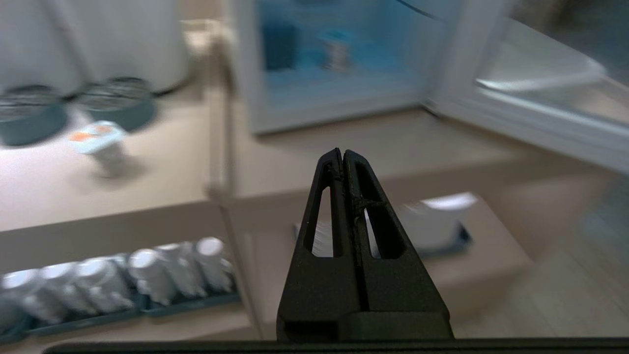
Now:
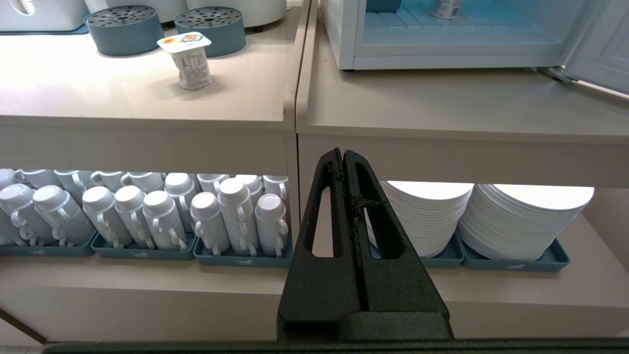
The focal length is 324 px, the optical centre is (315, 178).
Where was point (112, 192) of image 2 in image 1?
[39, 271]
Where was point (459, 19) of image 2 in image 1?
[349, 69]
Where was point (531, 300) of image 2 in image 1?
[450, 279]
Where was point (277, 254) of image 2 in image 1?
[227, 291]
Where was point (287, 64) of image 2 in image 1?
[202, 131]
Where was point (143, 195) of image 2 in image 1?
[75, 267]
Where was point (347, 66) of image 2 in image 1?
[258, 129]
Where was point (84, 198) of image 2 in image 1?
[5, 285]
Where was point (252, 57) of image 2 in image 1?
[167, 128]
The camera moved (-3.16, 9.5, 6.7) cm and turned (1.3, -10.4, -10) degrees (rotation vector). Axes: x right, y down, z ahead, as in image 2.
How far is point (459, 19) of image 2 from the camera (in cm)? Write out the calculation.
In image 1: (349, 69)
Lens distortion: small
With the camera's turn undone = (349, 69) rotated by (-1.3, 10.4, 10) degrees = (428, 86)
Disparity in y = 86 - 19 = 67 px
Pixels from centre = 86 - 178 = -92 px
Depth = (focal length * move down - pixels from centre * move ahead) / disparity = (324 * 9.5 - (-92) * 6.7) / 67 = (3078 - (-616.4)) / 67 = 3694.4 / 67 = 55.1 cm
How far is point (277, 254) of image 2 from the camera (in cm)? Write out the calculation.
In image 1: (227, 291)
Lens distortion: small
With the camera's turn undone = (227, 291) rotated by (-1.3, 10.4, 10) degrees = (269, 283)
Disparity in y = 283 - 254 = 29 px
Pixels from centre = 283 - 178 = 105 px
Depth = (focal length * move down - pixels from centre * move ahead) / disparity = (324 * 9.5 - 105 * 6.7) / 29 = (3078 - 703.5) / 29 = 2374.5 / 29 = 81.9 cm
